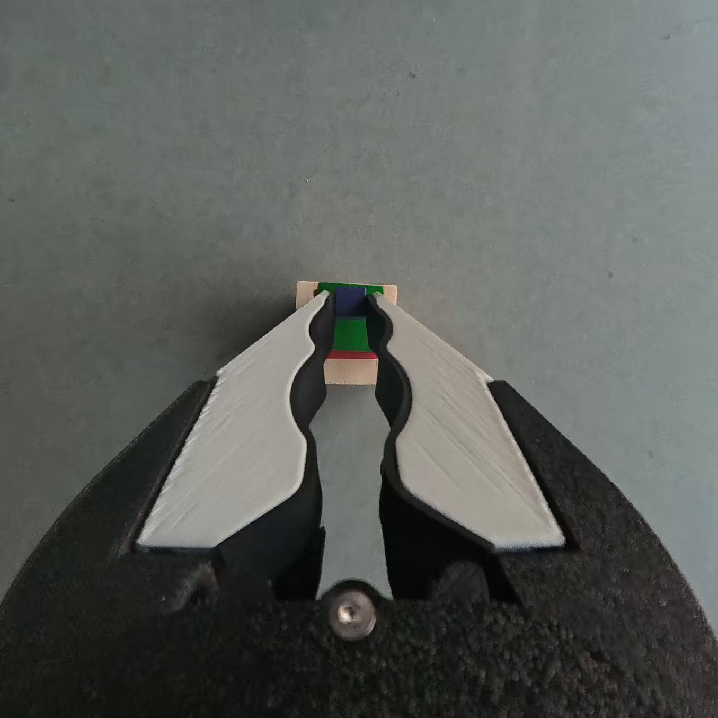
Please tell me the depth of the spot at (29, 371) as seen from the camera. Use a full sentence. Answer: The spot at (29, 371) is at a depth of 0.258 m.
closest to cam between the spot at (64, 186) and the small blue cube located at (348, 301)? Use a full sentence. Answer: The spot at (64, 186) and the small blue cube located at (348, 301) differ in depth, and the closer of them is the small blue cube located at (348, 301).
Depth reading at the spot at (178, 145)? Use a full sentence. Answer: The spot at (178, 145) is at a depth of 0.259 m.
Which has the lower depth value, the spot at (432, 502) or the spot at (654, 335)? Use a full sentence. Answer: Looking at the spot at (432, 502) and the spot at (654, 335), the camera sits closer to the spot at (432, 502).
